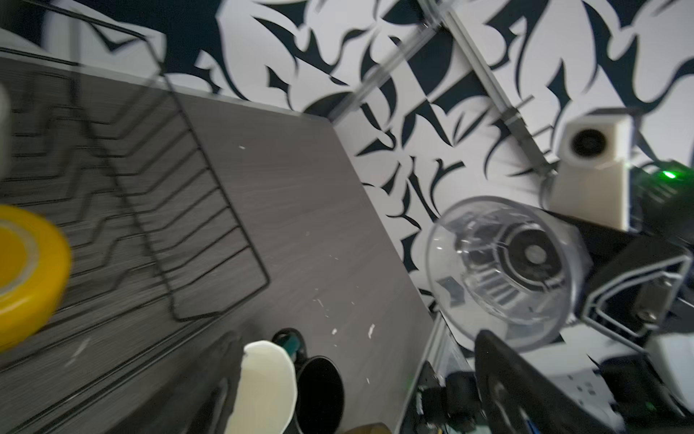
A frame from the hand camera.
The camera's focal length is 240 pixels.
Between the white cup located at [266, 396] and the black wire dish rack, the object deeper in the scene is the black wire dish rack.
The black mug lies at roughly 12.3 inches from the camera.
